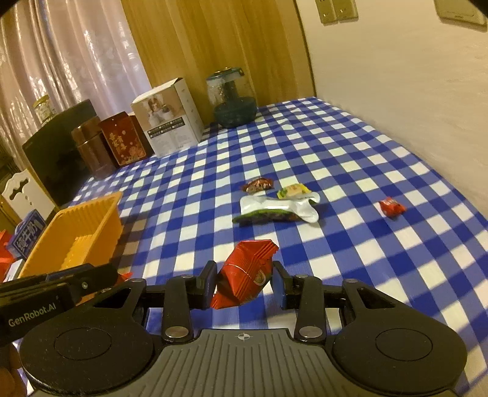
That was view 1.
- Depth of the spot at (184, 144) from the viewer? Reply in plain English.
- From the viewpoint of this photo, the spot at (184, 144) is 59.5 cm away.
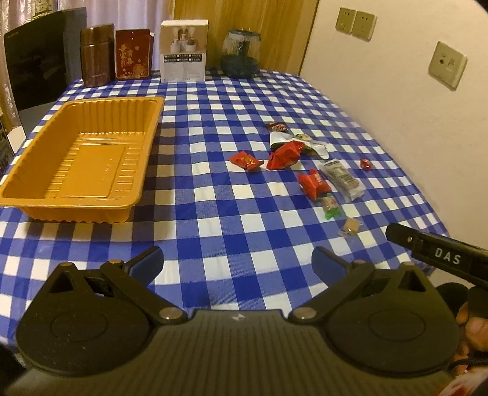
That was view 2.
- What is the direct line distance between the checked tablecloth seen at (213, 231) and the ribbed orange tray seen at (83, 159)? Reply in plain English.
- The distance separating the checked tablecloth seen at (213, 231) and the ribbed orange tray seen at (83, 159) is roughly 26.8 cm.
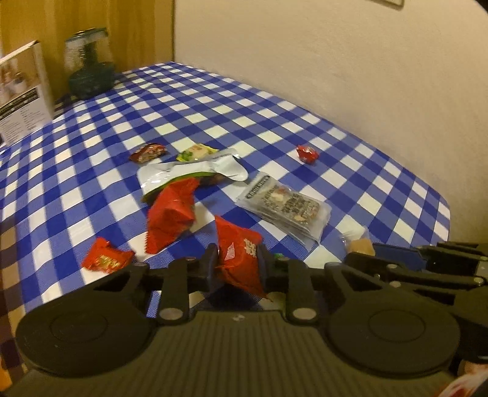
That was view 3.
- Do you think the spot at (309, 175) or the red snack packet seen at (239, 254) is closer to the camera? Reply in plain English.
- Weighing the spot at (309, 175) against the red snack packet seen at (239, 254) for camera distance, the nearer is the red snack packet seen at (239, 254).
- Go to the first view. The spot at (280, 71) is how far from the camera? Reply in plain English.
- By my estimate, the spot at (280, 71) is 62.9 cm from the camera.
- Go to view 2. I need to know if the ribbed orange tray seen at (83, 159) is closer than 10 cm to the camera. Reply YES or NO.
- NO
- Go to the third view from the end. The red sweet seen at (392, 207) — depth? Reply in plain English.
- Looking through the camera, the red sweet seen at (392, 207) is about 23.3 cm away.
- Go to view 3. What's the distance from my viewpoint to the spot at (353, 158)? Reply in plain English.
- The distance from the camera to the spot at (353, 158) comes out to 30.6 cm.
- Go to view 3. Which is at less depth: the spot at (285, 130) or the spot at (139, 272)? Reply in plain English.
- Depth-wise, of the spot at (285, 130) and the spot at (139, 272), the nearer is the spot at (139, 272).
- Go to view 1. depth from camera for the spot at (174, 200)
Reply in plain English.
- The spot at (174, 200) lies at roughly 41.7 cm from the camera.
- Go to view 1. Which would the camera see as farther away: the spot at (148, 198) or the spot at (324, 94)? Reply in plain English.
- Comparing the spot at (148, 198) with the spot at (324, 94), the object at greater depth is the spot at (324, 94).
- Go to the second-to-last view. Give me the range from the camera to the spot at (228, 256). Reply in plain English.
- Relative to the camera, the spot at (228, 256) sits at a depth of 25.2 cm.
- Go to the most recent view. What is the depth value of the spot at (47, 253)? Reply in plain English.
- The distance from the camera to the spot at (47, 253) is 16.5 cm.
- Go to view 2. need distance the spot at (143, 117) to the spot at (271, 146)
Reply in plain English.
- distance from the spot at (143, 117) to the spot at (271, 146) is roughly 24.8 cm
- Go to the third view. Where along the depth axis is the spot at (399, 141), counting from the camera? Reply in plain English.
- Looking through the camera, the spot at (399, 141) is about 29.7 cm away.
